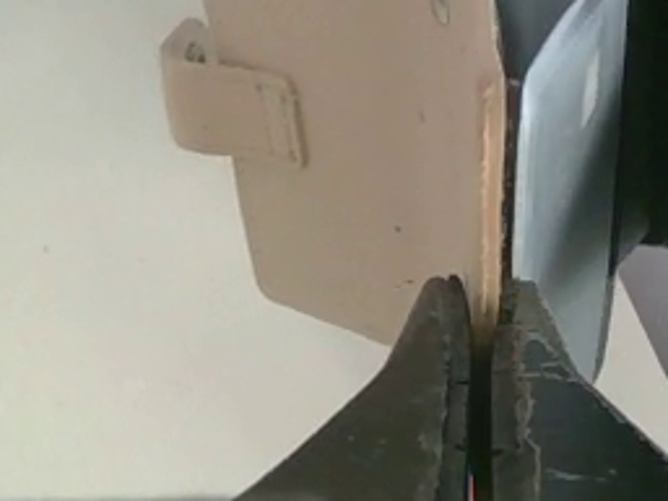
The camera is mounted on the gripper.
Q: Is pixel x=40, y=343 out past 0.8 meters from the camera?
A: no
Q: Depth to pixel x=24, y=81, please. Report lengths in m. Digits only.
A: 0.441
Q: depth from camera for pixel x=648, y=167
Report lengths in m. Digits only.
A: 0.241
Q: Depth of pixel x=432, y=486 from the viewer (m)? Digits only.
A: 0.082
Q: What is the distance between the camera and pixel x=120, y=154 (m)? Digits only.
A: 0.466
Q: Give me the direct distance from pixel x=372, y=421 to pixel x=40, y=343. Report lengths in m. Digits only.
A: 0.328
